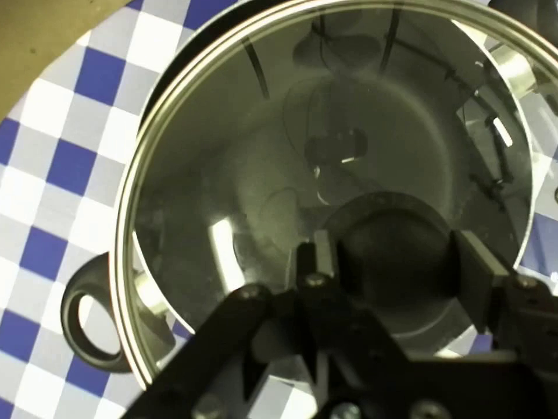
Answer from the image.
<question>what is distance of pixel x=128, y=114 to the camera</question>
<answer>39.5 cm</answer>
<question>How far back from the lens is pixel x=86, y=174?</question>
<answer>40.9 cm</answer>
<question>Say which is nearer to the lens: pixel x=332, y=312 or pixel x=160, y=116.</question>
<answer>pixel x=332, y=312</answer>
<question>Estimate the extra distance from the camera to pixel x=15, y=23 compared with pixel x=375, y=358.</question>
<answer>116.8 cm</answer>
